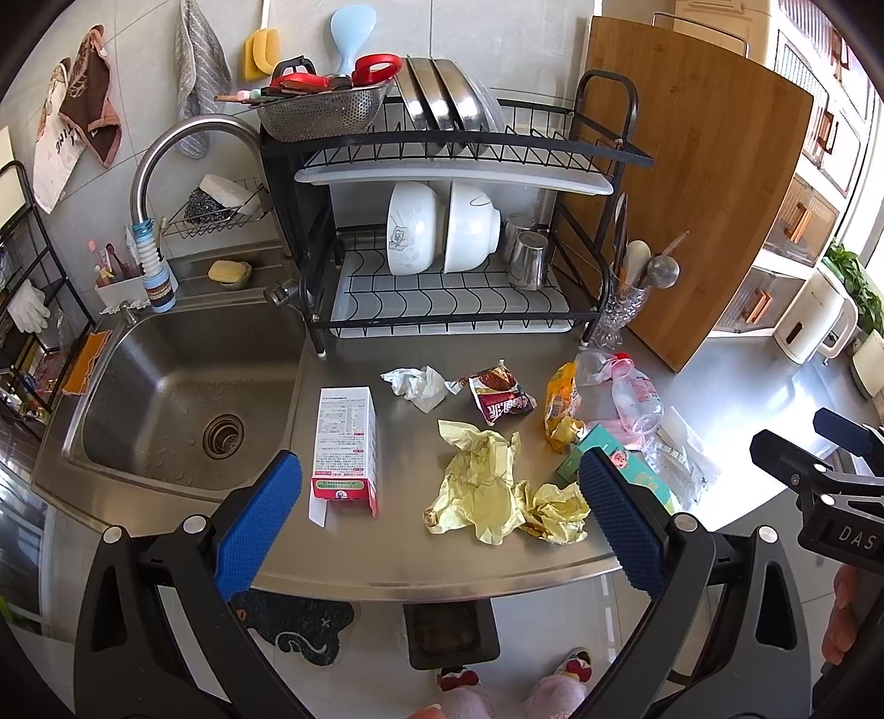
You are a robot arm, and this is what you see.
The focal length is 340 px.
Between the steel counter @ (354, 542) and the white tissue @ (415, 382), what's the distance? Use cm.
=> approx 20.9 centimetres
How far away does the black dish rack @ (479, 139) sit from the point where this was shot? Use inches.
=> The black dish rack @ (479, 139) sits about 10.2 inches away.
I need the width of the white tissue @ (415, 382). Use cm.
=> Best guess: 4.6 centimetres.
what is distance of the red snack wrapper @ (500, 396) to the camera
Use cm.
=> Around 38.8 centimetres.
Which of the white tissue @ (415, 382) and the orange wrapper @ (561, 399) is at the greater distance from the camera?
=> The white tissue is the farther one.
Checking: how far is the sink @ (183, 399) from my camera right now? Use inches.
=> The depth is 26.4 inches.
